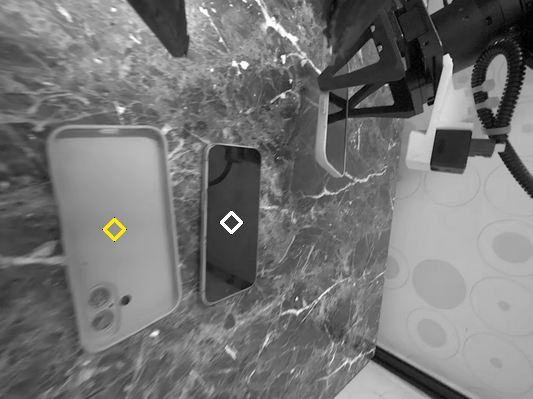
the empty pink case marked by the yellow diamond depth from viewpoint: 18.3 centimeters.
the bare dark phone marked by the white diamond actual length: 14.7 centimeters.
